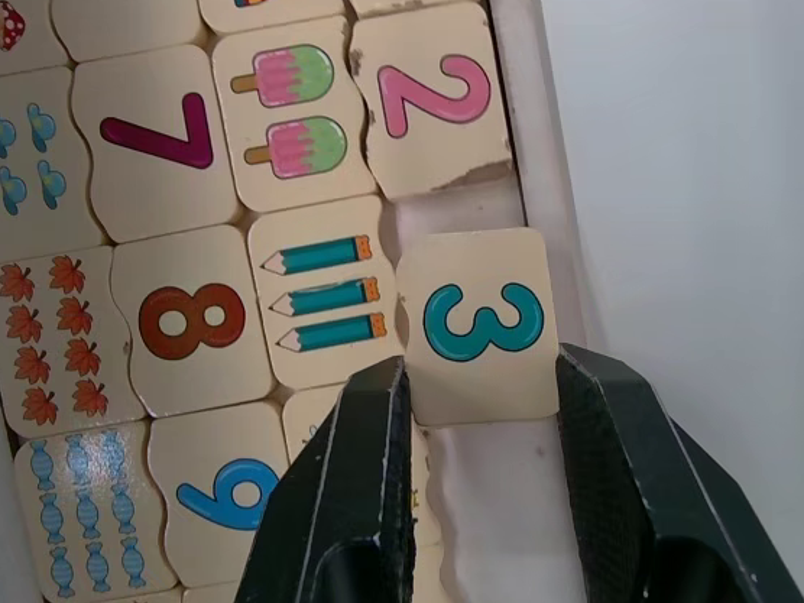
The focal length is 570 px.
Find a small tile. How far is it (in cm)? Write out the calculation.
Position in the image: (430, 58)
Edge pixels: (369, 111), (500, 88)
Span in pixels = √((500 − 369)² + (111 − 88)²) = 133 px
Real span ≈ 2.6 cm
Distance = focal length × real span ÷ span in pixels = 570 × 2.6 ÷ 133 = 11.1 cm
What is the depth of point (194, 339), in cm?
11.4
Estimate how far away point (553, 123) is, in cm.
11.3
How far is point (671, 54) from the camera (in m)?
0.11
